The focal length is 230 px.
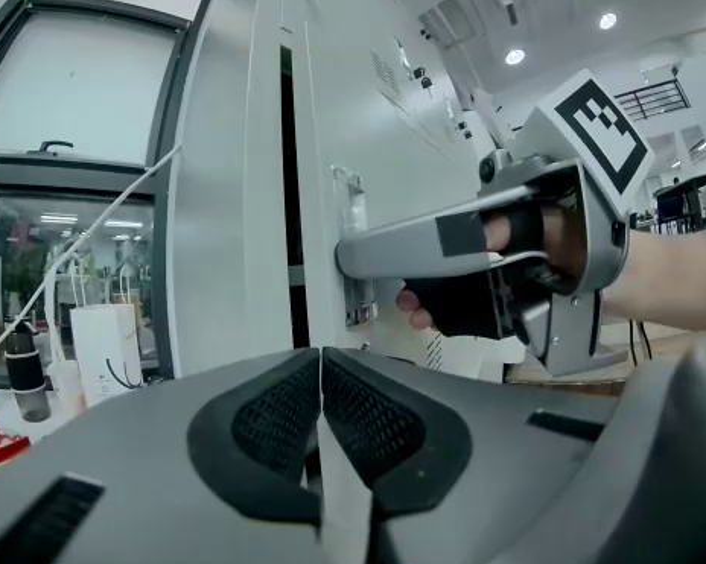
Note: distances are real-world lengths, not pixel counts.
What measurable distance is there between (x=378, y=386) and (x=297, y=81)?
0.217 m

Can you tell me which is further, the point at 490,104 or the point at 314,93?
the point at 490,104

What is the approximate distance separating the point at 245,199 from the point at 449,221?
11.7cm

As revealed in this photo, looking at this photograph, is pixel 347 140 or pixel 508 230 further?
pixel 347 140

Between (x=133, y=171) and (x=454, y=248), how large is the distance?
100.1cm

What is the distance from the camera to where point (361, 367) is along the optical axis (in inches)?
3.71

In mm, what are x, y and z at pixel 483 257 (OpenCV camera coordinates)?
(63, -10, 106)

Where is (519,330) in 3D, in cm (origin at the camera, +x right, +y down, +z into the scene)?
(10.4, 3.4, 13.4)

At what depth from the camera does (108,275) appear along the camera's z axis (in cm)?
55.8

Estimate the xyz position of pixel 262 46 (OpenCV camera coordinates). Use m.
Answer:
(-0.068, -0.188, 0.116)

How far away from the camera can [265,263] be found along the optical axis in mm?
136

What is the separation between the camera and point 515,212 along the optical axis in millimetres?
107

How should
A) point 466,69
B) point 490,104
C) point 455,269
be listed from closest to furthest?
point 455,269 < point 490,104 < point 466,69

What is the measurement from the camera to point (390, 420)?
0.077 metres

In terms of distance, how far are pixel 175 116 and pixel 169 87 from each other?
0.180m

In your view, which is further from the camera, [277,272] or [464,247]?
[277,272]

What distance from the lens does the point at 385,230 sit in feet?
0.404

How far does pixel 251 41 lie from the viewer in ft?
0.362

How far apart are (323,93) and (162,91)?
105.4cm

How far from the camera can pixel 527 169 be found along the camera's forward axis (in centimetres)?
10.4

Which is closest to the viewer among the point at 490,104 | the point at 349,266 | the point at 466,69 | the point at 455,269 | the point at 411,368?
the point at 411,368

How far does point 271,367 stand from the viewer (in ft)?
0.287

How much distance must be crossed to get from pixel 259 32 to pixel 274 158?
12.7cm
